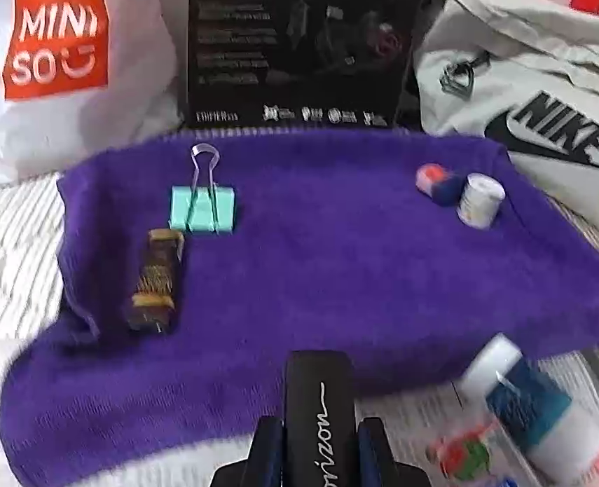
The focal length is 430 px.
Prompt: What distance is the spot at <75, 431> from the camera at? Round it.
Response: Depth: 0.14m.

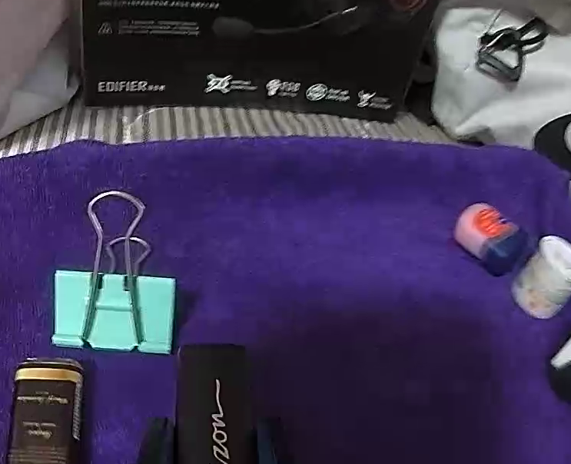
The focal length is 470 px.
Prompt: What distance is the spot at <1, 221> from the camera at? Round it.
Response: Depth: 0.16m.

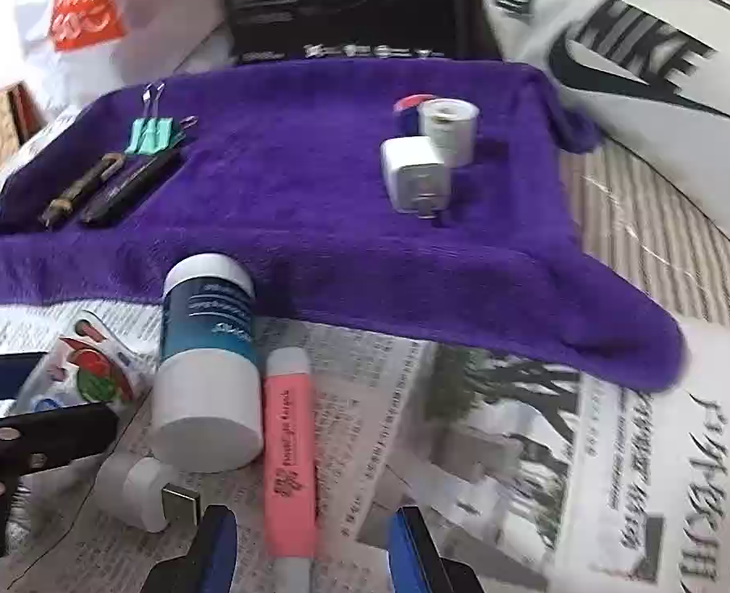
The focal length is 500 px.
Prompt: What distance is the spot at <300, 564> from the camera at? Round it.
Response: Depth: 0.12m.

